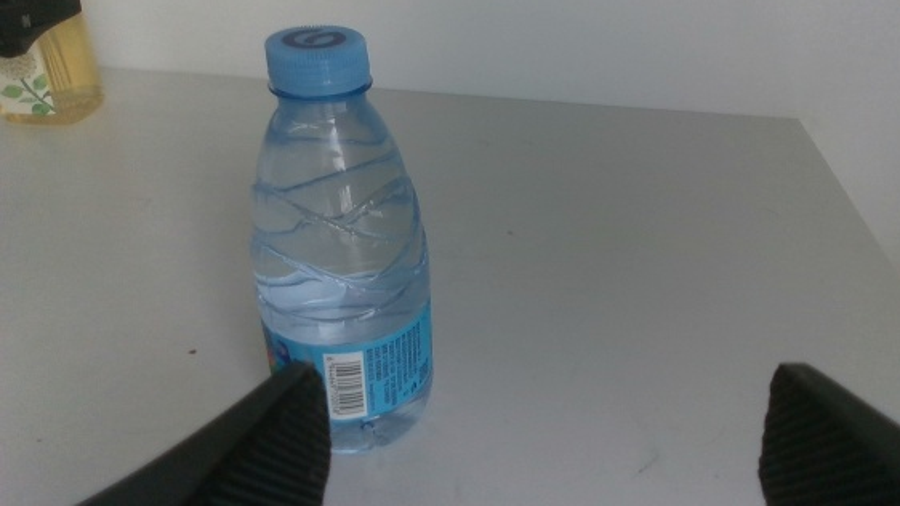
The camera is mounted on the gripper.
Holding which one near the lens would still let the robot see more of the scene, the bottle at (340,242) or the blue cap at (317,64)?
The blue cap.
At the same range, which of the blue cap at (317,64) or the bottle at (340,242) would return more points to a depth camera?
The bottle.
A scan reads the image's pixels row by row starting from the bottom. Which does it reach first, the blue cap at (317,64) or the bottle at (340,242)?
The bottle.
